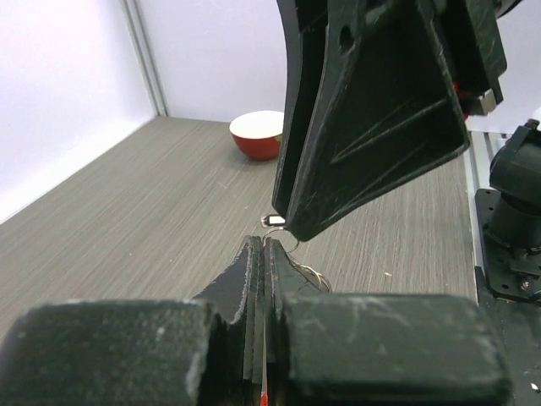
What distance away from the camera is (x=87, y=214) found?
544 millimetres

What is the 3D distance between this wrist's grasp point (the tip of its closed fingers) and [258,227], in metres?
0.337

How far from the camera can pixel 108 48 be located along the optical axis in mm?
716

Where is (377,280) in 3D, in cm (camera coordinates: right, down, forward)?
(12.6, 9.0, 39.4)

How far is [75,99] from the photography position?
66.5 cm

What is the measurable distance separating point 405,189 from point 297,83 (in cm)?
42.8

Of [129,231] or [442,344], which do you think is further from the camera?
[129,231]

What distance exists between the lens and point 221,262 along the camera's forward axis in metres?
0.437

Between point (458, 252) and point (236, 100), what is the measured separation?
0.582 metres

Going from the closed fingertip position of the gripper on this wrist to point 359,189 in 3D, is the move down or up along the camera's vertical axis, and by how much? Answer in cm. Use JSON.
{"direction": "up", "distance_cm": 2.5}

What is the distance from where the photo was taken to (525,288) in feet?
1.174

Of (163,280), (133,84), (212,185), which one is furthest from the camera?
(133,84)

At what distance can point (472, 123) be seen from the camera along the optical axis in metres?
0.650

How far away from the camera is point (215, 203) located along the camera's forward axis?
1.767 ft

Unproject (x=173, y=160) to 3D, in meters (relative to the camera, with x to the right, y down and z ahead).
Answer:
(-0.194, -0.089, 0.662)

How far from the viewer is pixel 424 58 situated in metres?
0.117

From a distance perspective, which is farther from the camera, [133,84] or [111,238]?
[133,84]

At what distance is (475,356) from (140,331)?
32 mm

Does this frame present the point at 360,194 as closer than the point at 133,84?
Yes

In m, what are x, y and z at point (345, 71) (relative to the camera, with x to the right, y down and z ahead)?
(0.026, -0.046, 0.115)

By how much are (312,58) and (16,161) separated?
2.090ft

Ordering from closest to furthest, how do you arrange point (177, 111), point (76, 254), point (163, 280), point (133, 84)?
point (163, 280), point (76, 254), point (133, 84), point (177, 111)

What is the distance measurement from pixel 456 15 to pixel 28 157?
2.299 feet

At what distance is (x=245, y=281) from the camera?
0.307ft

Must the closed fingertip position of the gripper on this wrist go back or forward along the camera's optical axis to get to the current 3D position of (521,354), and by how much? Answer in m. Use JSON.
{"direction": "forward", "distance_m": 0.162}

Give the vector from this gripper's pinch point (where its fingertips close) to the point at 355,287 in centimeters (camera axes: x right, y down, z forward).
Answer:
(10.2, 7.8, 23.9)

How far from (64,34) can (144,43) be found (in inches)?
7.64
